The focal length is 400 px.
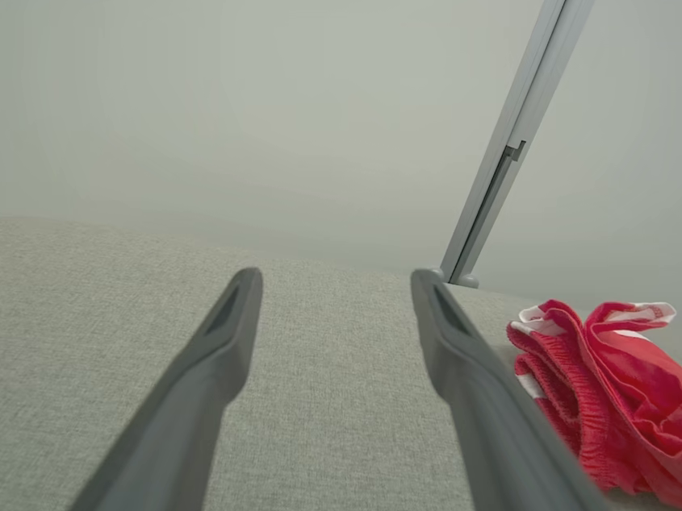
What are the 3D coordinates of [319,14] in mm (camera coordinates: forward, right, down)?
(569, -31, -353)

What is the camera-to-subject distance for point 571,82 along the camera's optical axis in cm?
60.5

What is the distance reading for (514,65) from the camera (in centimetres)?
59.6

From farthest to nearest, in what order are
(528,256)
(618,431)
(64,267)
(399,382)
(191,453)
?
(528,256) → (64,267) → (399,382) → (618,431) → (191,453)

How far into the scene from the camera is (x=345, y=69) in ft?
1.98

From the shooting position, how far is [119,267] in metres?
0.35

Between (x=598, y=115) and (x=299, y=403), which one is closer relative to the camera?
(x=299, y=403)

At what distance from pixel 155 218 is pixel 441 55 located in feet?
1.84

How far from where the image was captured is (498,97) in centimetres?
61.7

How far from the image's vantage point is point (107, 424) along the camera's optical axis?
214 mm

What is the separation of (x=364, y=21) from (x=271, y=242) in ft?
1.30

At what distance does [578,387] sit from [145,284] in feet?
1.09

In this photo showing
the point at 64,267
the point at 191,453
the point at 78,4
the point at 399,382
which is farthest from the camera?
the point at 78,4

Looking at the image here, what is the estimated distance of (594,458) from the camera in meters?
0.22

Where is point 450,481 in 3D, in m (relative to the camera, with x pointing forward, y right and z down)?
(0.222, 0.063, 0.129)

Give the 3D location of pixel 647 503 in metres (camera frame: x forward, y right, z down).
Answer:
(0.231, 0.190, 0.154)

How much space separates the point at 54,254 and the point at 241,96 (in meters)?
0.38

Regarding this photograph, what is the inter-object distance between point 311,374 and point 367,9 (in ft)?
1.75

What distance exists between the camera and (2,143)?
2.176 feet

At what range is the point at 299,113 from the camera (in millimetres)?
634

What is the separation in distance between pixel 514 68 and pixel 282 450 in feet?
2.06

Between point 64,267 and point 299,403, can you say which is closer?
point 299,403

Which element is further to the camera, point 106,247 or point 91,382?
point 106,247
